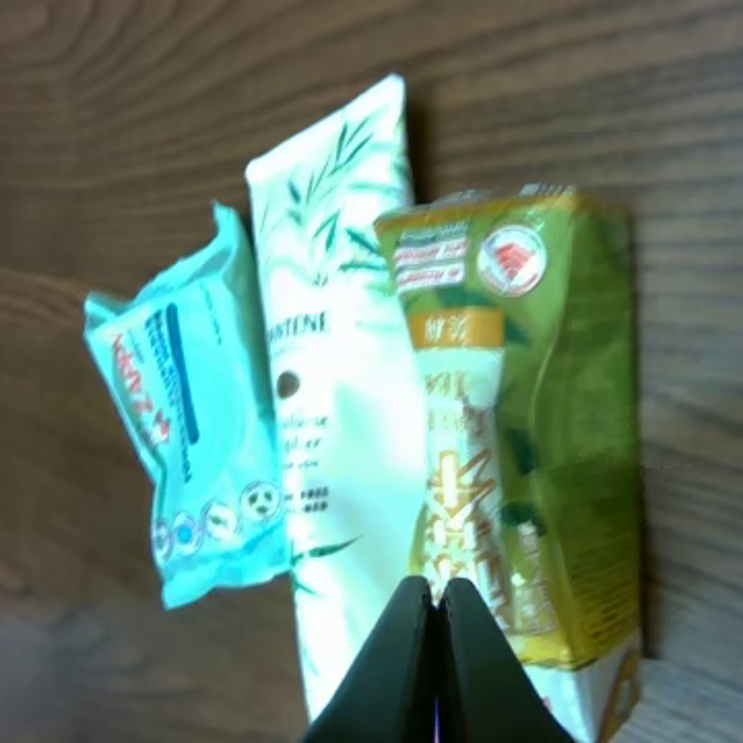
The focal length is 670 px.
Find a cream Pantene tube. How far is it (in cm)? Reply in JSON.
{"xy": [327, 182], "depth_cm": 19.8}
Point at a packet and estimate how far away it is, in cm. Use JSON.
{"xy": [176, 347], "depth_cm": 22.9}
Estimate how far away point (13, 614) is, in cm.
36.3
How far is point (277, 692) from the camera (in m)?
0.261
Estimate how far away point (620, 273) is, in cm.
16.8
